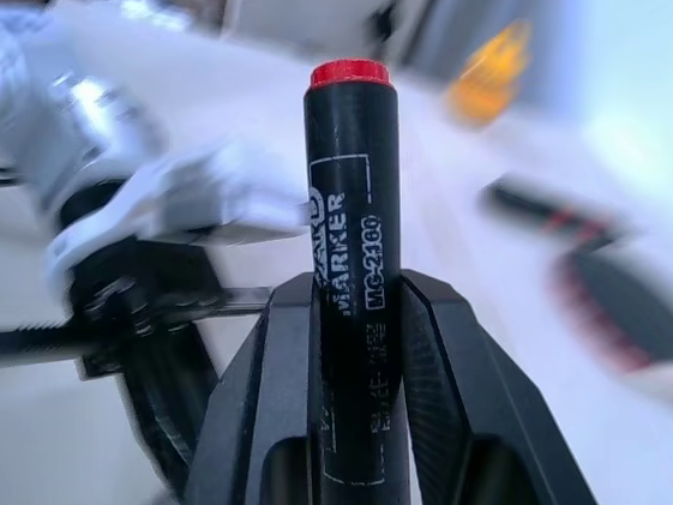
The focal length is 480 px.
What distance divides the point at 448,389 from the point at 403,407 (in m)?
0.03

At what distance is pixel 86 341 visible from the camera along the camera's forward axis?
17.0cm

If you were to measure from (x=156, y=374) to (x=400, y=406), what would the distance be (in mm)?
106

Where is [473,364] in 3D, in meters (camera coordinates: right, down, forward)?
(0.019, 0.016, 0.067)

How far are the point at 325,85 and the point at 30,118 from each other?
0.605 ft

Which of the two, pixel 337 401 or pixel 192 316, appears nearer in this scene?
pixel 337 401

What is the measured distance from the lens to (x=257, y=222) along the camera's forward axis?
0.476 ft

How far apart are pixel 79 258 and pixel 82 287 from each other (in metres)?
0.01

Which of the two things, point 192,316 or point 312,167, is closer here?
point 312,167

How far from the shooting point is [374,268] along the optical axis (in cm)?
9.0

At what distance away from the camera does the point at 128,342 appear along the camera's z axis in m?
0.17

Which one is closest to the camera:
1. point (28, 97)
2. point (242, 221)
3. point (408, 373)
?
point (408, 373)

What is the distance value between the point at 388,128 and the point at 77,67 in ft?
0.65

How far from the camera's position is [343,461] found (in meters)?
0.10

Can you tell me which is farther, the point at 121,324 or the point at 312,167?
the point at 121,324

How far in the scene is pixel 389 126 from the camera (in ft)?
0.30

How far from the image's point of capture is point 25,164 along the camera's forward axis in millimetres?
216

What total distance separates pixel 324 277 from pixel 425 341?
0.03 metres

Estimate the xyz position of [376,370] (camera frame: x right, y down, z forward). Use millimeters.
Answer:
(8, 23, 91)

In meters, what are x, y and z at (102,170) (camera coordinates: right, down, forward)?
(-0.101, -0.035, 0.202)

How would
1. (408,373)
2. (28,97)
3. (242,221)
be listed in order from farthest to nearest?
(28,97) > (242,221) > (408,373)

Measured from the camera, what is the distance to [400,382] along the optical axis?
9.4 centimetres

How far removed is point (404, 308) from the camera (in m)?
0.09
